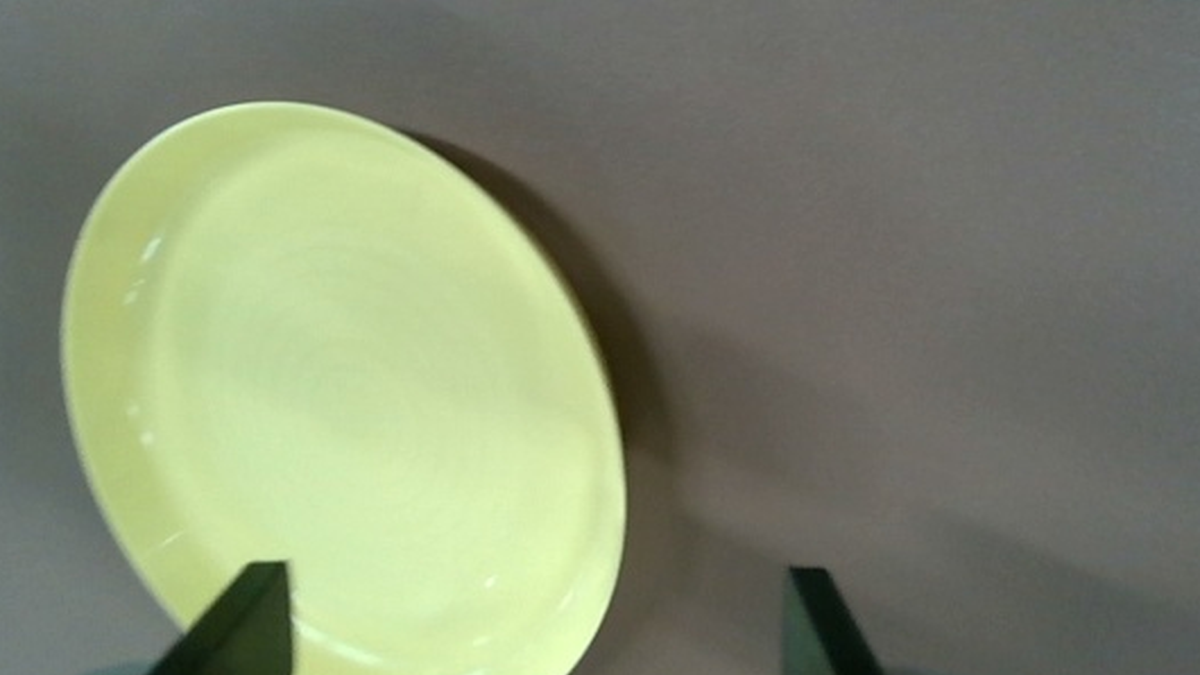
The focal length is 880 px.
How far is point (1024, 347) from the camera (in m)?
0.18
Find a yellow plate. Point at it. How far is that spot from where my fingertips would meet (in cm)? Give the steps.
Where the fingertips would meet: at (547, 592), depth ≈ 16.4 cm
Yellow plate: at (331, 370), depth ≈ 24.3 cm
Forward = object depth − fingertip depth = 24.3 − 16.4 = 7.9 cm
Right of the fingertips ≈ -6.5 cm
Down from the fingertips ≈ -3.3 cm
Distance = √(forward² + right² + down²) = √(7.9² + (-6.5)² + (-3.3)²) = 10.7 cm
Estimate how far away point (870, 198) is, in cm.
18.8
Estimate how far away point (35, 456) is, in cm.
31.1
